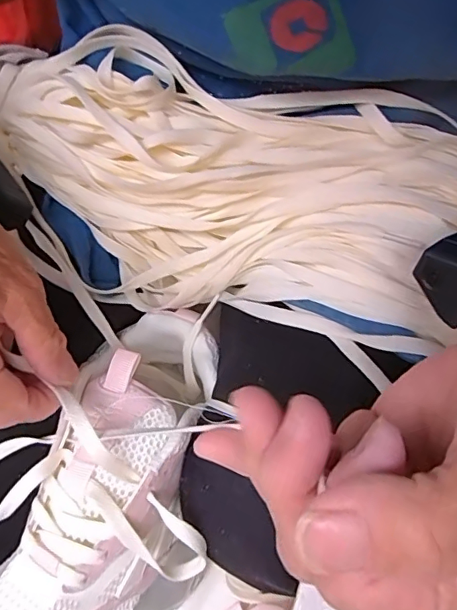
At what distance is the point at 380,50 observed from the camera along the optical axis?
23.6 cm

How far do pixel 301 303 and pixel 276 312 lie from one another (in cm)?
1.8

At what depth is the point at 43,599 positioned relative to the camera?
256 millimetres

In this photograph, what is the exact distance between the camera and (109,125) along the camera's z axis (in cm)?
28.2

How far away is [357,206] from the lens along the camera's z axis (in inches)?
10.88

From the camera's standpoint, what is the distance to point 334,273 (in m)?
0.272

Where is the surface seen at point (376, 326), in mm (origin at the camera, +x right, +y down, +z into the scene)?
(78, 11, 270)

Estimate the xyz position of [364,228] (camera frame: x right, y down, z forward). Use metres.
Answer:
(0.073, -0.041, 0.272)

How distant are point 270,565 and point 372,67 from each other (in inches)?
9.90

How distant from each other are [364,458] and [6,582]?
8.74 inches

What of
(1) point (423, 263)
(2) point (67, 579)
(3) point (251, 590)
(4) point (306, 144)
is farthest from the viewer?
(3) point (251, 590)

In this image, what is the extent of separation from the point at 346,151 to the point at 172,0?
119mm

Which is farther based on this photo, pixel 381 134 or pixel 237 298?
pixel 237 298

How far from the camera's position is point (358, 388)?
0.267 metres

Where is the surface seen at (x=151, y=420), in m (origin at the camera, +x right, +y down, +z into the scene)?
(-0.042, 0.062, 0.276)

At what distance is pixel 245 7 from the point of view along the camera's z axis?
222mm

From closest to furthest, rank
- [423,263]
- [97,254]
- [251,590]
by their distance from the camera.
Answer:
[423,263] → [97,254] → [251,590]

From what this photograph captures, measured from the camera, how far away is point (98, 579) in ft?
0.871

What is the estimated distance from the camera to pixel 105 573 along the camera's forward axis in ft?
0.876

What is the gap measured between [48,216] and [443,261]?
234mm

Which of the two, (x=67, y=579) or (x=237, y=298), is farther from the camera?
(x=237, y=298)

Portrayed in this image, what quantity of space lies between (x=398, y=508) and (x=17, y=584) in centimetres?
22.7

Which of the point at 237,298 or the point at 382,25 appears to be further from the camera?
the point at 237,298
